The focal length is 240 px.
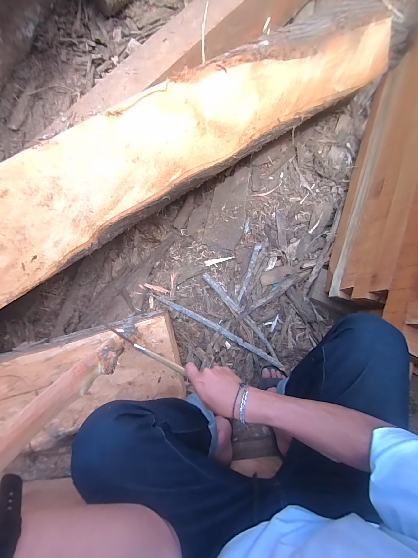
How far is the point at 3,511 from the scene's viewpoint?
209 mm

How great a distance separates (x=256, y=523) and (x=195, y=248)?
78.1 cm

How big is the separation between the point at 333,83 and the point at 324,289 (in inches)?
28.39

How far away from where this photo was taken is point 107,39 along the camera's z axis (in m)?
1.043

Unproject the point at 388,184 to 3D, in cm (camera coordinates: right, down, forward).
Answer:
(53.2, -28.1, 71.2)

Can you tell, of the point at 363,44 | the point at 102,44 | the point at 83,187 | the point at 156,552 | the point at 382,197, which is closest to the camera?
the point at 156,552

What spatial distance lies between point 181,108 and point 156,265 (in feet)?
1.689

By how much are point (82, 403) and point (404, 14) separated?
218.6 centimetres

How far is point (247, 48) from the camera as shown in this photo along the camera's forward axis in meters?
0.690

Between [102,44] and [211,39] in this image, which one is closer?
[211,39]

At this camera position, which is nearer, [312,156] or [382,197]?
[382,197]

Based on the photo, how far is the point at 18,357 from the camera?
666 millimetres

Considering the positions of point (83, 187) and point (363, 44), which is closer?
point (83, 187)

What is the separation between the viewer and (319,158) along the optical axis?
100.8 centimetres

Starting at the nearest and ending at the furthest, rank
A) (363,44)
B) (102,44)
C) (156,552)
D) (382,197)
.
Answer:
(156,552) < (382,197) < (363,44) < (102,44)

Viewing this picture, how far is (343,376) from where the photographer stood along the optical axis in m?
0.425

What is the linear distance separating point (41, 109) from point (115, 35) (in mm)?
459

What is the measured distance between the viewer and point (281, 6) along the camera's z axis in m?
1.070

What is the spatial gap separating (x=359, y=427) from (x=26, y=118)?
1455 millimetres

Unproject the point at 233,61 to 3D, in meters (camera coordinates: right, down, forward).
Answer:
(0.069, -0.619, 0.685)

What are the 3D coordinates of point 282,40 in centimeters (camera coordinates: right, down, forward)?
(22.5, -72.5, 73.0)

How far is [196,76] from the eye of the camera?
2.171 feet

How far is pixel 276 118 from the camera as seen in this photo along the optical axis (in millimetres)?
794
